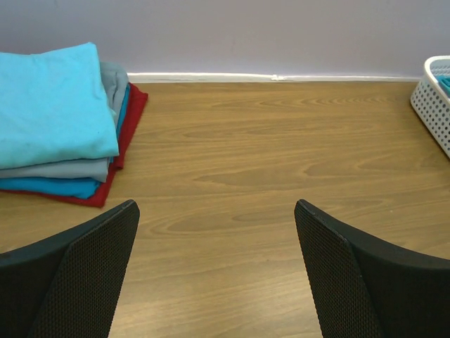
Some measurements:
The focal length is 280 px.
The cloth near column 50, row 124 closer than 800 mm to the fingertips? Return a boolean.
True
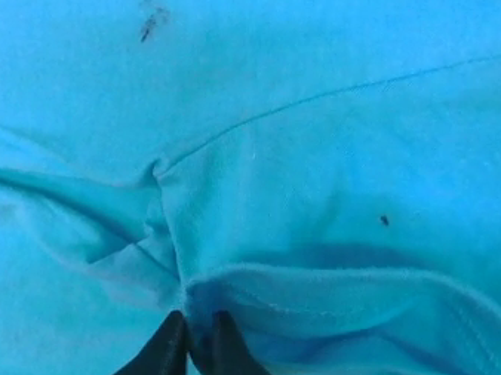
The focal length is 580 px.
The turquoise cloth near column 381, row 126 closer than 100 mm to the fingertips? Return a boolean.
True
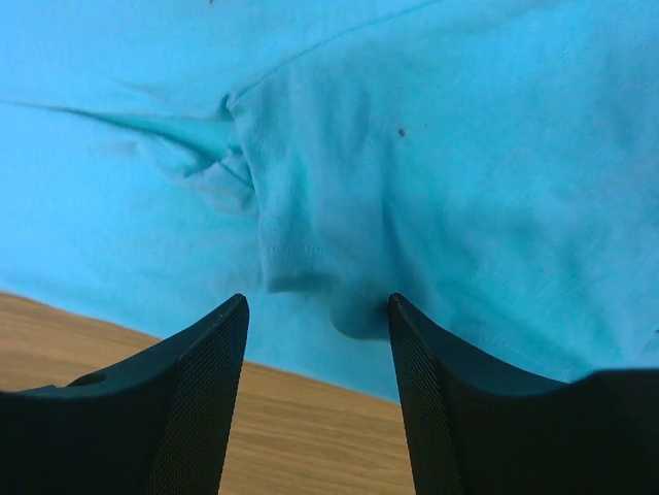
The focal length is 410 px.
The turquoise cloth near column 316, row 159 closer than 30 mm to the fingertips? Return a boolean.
False
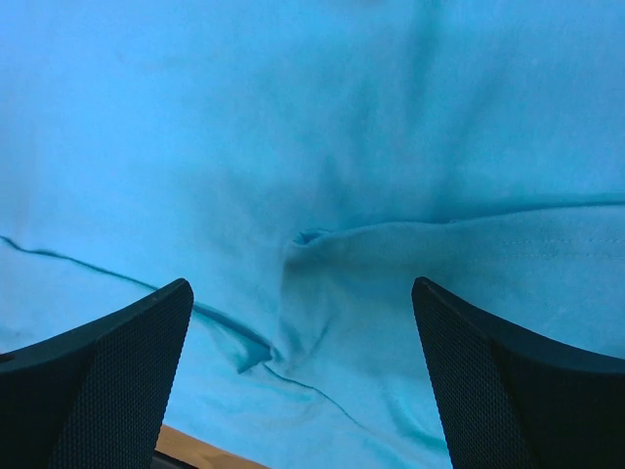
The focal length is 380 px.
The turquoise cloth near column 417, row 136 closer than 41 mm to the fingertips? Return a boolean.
False
